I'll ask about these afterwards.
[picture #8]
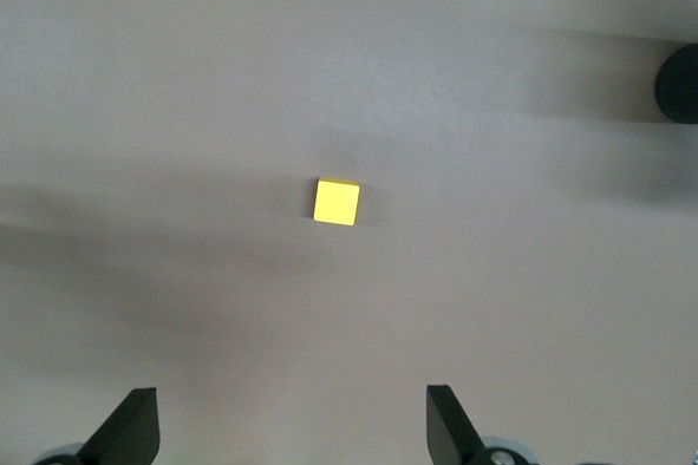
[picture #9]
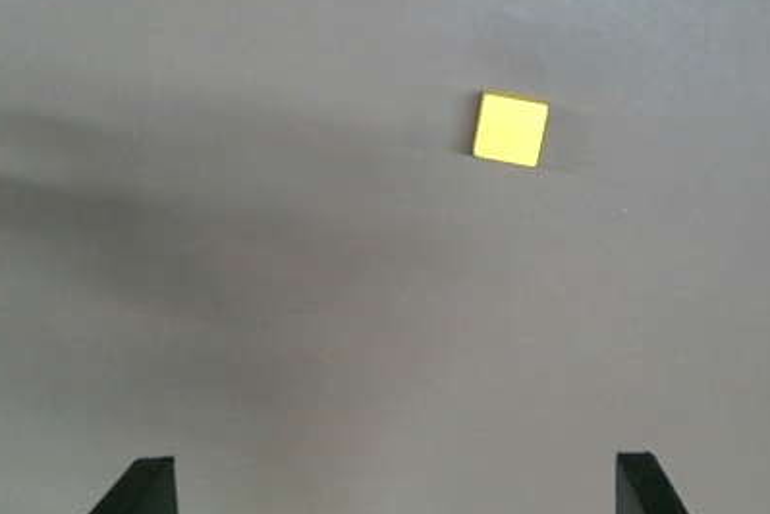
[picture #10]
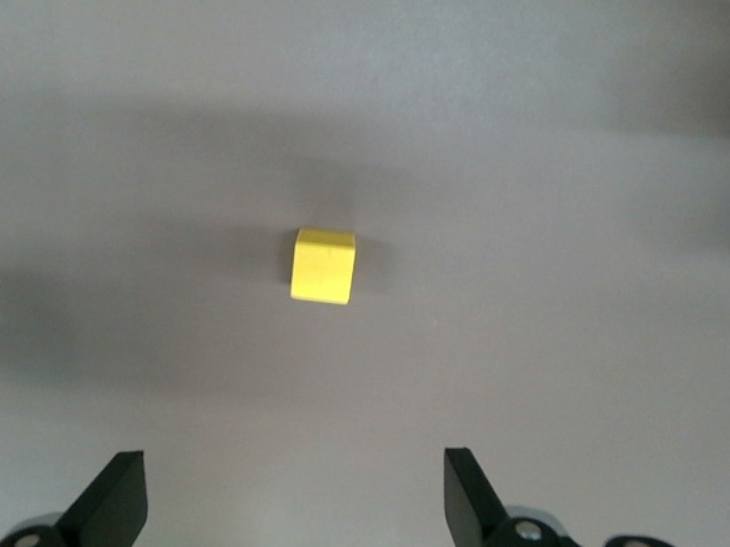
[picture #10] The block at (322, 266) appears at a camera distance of 42.2 centimeters.
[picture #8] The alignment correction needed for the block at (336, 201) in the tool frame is 3.0 centimeters right and 4.7 centimeters up.
